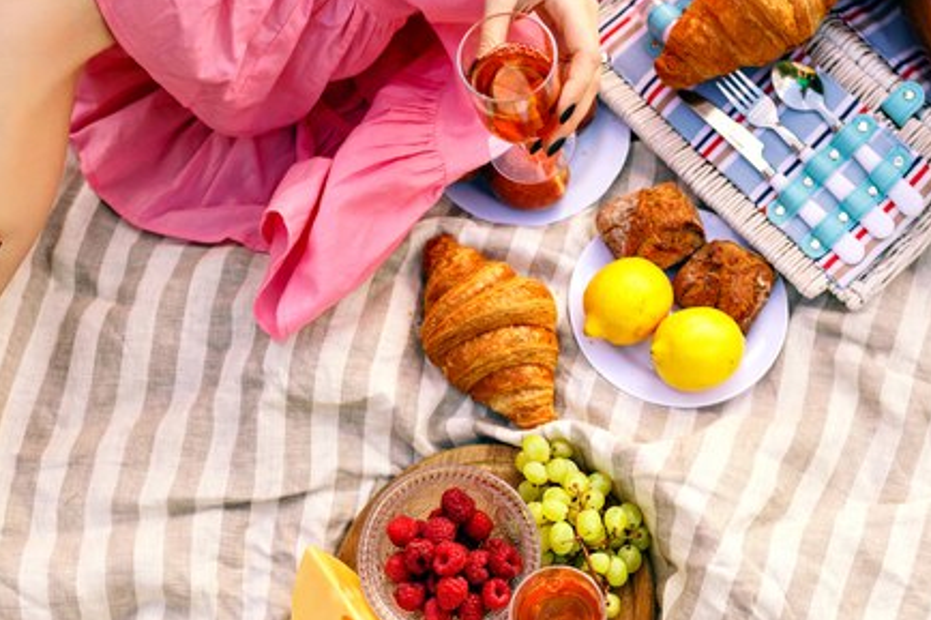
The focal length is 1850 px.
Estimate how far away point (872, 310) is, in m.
1.35
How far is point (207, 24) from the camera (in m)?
1.21
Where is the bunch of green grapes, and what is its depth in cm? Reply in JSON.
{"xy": [580, 515], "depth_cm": 127.9}
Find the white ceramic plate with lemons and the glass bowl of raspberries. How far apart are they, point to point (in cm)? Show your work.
White ceramic plate with lemons: at (638, 355), depth: about 135.5 cm
Glass bowl of raspberries: at (447, 554), depth: about 125.4 cm
Gap across the image: about 19.0 cm
Depth gap = 135.5 - 125.4 = 10.1 cm
Straight-line distance = sqrt(gap across the image^2 + depth gap^2) = sqrt(19.0^2 + 10.1^2) = 21.5 cm
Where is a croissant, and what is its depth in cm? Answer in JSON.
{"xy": [754, 11], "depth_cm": 130.9}
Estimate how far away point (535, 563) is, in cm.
127.4
